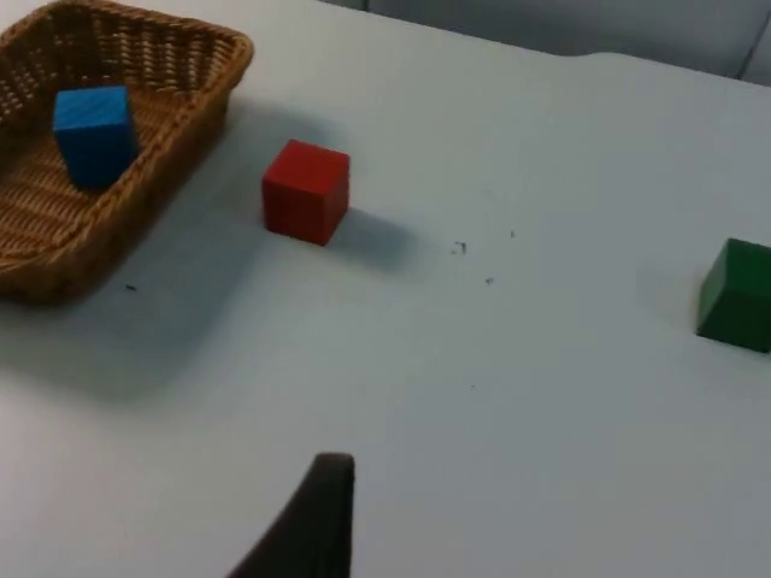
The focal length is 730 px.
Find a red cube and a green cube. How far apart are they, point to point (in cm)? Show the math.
Red cube: at (306, 192), depth ≈ 50.8 cm
Green cube: at (737, 294), depth ≈ 46.4 cm
Difference in the image plane ≈ 28.5 cm
Depth difference = 50.8 - 46.4 = 4.4 cm
Distance = √(difference in the image plane² + depth difference²) = √(28.5² + 4.4²) = 28.8 cm
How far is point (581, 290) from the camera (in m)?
0.524
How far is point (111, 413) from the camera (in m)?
0.443
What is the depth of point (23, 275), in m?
0.430
